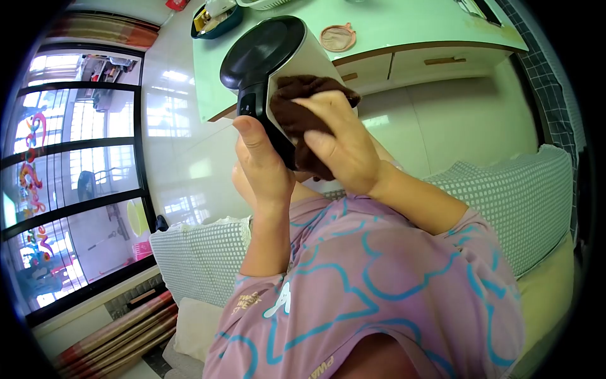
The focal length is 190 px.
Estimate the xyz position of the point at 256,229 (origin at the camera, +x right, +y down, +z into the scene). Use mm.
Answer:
(-55, 47, 268)

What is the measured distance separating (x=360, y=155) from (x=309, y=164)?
0.06m

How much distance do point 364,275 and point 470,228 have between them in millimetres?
182

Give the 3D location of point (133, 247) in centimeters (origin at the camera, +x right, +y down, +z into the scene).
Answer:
(-188.7, 60.6, 160.8)

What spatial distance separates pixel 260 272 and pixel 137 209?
1.86 metres

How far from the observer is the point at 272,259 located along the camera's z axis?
0.968ft

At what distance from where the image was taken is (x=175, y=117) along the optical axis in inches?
138.68

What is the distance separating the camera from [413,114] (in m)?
0.70

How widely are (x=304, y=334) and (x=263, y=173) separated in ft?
0.59

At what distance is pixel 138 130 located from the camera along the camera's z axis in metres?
1.35

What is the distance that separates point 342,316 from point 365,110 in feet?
2.76

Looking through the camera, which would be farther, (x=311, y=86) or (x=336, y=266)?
(x=336, y=266)

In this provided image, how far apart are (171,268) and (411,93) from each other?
5.045 feet

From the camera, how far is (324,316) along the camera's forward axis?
7.04 inches

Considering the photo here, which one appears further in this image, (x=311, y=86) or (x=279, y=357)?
(x=311, y=86)

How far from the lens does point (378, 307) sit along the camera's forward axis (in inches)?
6.48

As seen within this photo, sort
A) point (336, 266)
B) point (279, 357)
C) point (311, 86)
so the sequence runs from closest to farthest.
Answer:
point (279, 357), point (311, 86), point (336, 266)

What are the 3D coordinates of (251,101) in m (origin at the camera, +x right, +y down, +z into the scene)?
(-0.042, -0.090, 0.166)

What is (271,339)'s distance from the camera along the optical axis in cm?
17.4

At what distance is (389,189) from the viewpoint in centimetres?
22.7

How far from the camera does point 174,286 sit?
0.92m

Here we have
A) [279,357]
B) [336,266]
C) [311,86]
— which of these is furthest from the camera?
[336,266]
